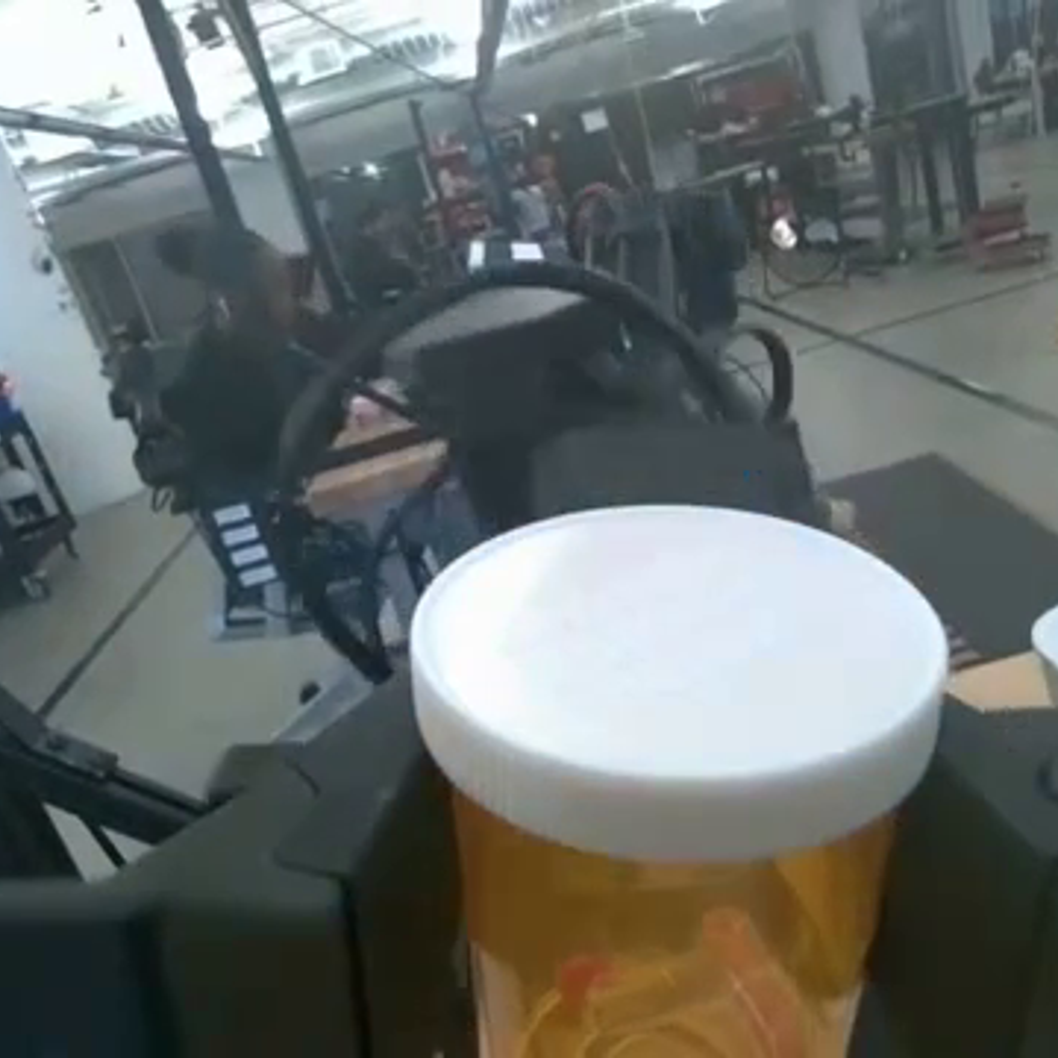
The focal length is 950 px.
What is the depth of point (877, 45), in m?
4.48
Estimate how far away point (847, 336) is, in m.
4.68
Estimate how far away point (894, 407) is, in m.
3.94
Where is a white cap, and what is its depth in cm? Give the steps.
Location: (683, 656)
Edges: (415, 683), (941, 683)
Span in pixels = 941 - 415 = 526 px
True span ≈ 3.8 cm
Depth = focal length × true span / span in pixels = 950 × 3.8 / 526 = 6.9 cm
